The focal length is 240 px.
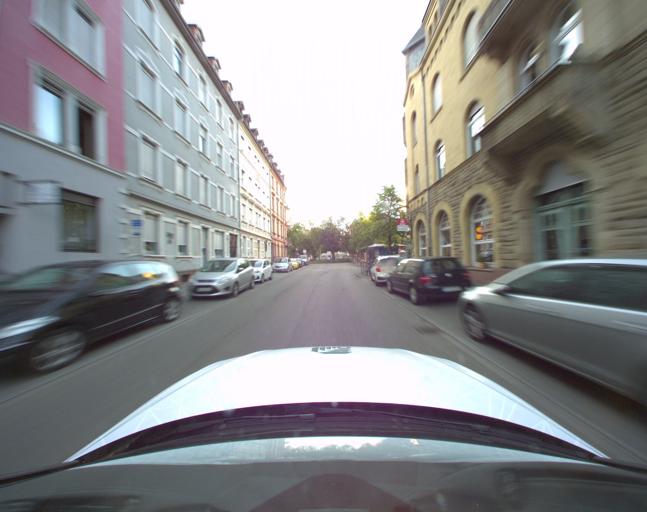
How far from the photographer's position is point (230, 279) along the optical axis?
9.52 meters

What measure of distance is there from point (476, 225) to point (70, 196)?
51.6 feet

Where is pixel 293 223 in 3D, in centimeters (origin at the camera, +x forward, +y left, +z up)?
(5674, 799, 727)

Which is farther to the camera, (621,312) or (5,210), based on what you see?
(5,210)

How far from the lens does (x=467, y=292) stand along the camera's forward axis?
4.50m

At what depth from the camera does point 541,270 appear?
3135 mm

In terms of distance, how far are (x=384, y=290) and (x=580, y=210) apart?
21.6ft

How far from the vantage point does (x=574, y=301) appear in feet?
8.43

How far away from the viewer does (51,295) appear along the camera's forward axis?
12.1ft

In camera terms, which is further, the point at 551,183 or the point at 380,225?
the point at 380,225

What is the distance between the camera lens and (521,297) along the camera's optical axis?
3234mm

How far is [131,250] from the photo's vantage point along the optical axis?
10.0 meters

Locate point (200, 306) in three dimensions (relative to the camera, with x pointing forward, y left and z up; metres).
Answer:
(8.16, 4.29, -1.72)

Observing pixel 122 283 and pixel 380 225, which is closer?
pixel 122 283

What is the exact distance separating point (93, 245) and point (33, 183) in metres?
2.82

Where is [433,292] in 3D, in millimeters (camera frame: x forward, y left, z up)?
(6952, -3027, -1077)

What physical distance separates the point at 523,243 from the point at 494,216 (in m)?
1.61

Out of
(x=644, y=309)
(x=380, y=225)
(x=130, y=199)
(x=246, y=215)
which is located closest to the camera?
(x=644, y=309)

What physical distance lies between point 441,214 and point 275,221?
1233 inches

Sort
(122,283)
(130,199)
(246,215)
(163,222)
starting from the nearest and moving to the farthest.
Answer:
(122,283), (130,199), (163,222), (246,215)

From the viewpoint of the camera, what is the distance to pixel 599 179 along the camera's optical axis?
216 inches

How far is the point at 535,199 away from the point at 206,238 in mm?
18159

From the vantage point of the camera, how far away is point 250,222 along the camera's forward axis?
28.2m
